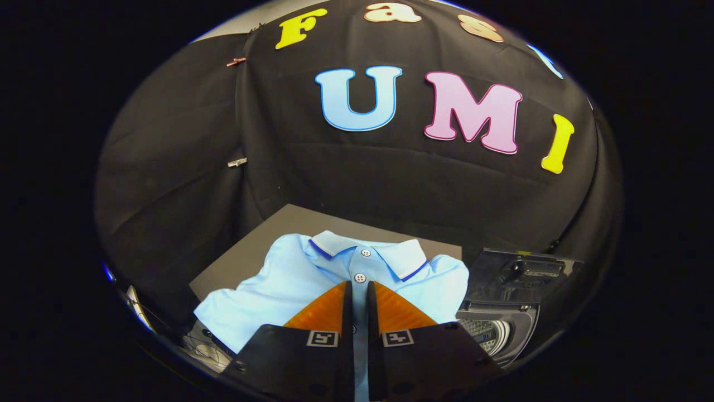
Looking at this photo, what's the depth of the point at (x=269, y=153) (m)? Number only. 0.815
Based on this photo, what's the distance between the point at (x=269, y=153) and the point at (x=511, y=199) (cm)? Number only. 114.0
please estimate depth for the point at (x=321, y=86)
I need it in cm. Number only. 52.9
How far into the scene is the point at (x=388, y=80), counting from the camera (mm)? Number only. 466
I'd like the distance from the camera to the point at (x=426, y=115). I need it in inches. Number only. 20.3
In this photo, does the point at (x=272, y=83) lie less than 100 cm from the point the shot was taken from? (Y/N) Y.
